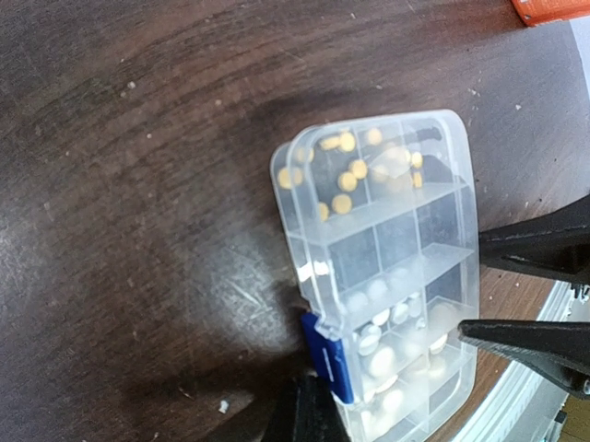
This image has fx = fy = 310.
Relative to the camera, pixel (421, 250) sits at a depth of 9.6 cm.
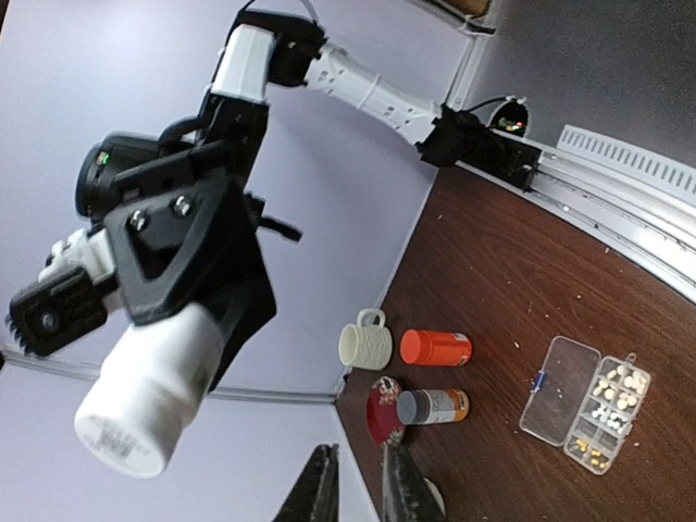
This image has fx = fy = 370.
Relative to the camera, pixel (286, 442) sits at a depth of 84.6 cm.
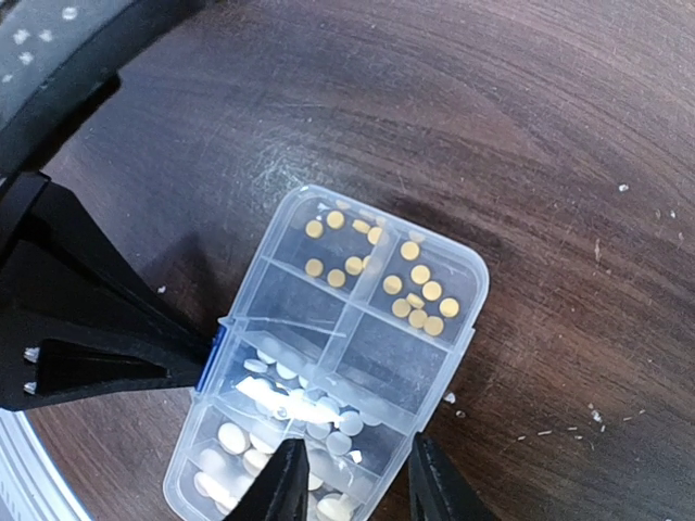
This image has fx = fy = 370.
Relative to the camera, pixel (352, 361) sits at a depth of 10.6 cm.
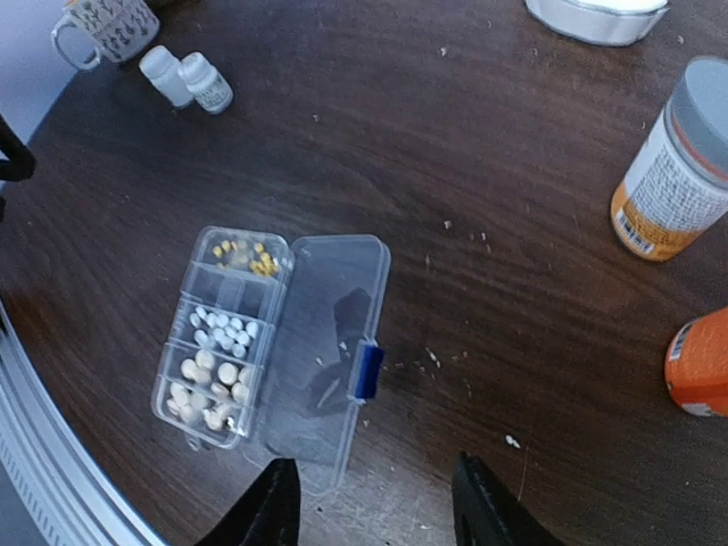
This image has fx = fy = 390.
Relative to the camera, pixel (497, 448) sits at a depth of 17.4 cm.
